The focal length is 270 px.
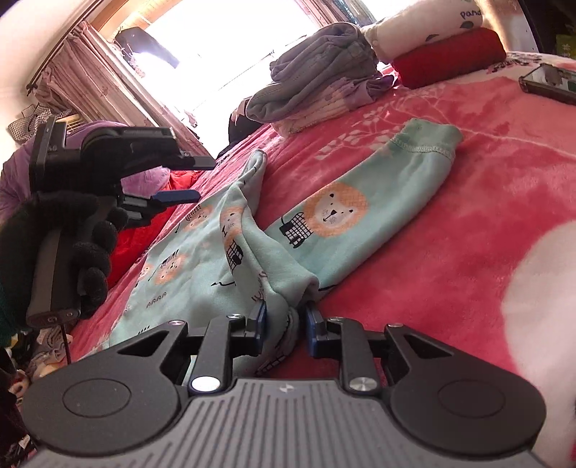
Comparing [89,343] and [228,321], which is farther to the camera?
[89,343]

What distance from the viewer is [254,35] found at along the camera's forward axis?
2.595m

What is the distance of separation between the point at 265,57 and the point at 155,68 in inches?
54.66

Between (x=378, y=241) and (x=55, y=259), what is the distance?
214mm

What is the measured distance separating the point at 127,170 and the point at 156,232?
0.569 metres

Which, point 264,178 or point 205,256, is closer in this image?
point 205,256

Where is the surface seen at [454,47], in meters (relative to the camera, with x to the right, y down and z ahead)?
(0.233, -0.267, 0.236)

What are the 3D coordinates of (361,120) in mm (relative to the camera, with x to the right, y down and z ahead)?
(106, -171, 334)

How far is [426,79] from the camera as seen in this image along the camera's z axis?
291 mm

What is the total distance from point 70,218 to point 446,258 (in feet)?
0.792

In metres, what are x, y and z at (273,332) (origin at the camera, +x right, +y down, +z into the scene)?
(-0.005, 0.042, 0.122)

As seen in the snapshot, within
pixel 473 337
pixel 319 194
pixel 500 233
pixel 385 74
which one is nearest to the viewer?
pixel 473 337

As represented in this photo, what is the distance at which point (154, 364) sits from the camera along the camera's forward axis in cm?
6.1

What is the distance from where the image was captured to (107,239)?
6.46 inches

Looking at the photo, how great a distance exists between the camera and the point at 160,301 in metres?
0.309

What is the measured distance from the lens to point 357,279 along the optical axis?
15.9 centimetres

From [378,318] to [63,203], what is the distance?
0.212 metres

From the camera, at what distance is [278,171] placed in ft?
1.209

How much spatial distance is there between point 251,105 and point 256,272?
0.435 metres

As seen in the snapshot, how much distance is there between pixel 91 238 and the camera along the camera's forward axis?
157 mm

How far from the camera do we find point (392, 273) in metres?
0.145

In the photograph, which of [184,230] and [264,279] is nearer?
[264,279]

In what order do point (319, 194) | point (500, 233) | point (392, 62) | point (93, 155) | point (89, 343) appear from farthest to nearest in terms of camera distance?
point (89, 343) > point (392, 62) > point (319, 194) > point (93, 155) > point (500, 233)
